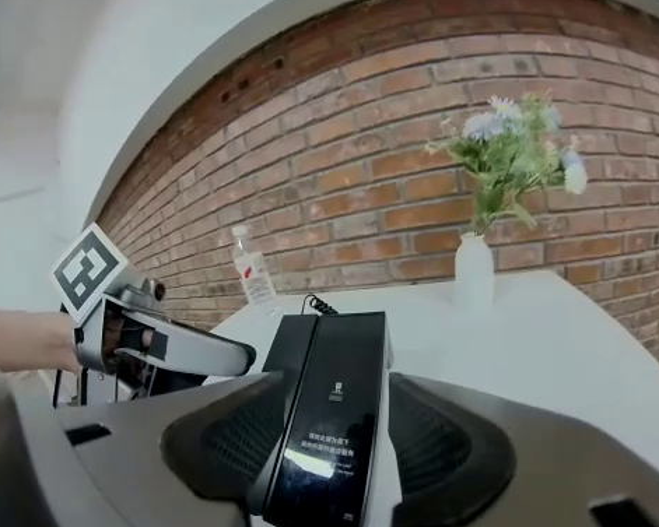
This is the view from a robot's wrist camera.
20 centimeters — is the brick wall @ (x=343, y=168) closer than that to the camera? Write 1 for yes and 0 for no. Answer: 0
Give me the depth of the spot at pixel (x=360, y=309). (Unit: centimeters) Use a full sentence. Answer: The range from the camera to the spot at pixel (x=360, y=309) is 44.0 centimeters.
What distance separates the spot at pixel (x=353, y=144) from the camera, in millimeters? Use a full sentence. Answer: Looking through the camera, the spot at pixel (x=353, y=144) is about 443 millimeters away.
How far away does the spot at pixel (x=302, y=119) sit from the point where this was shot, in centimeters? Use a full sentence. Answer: In camera coordinates, the spot at pixel (x=302, y=119) has a depth of 46.2 centimeters.
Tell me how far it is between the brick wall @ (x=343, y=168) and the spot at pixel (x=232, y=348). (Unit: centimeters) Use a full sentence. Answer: In the real scene, the brick wall @ (x=343, y=168) and the spot at pixel (x=232, y=348) are separated by 44.1 centimeters, point to point.
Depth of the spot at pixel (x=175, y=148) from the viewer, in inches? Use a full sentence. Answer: The spot at pixel (x=175, y=148) is at a depth of 25.2 inches.
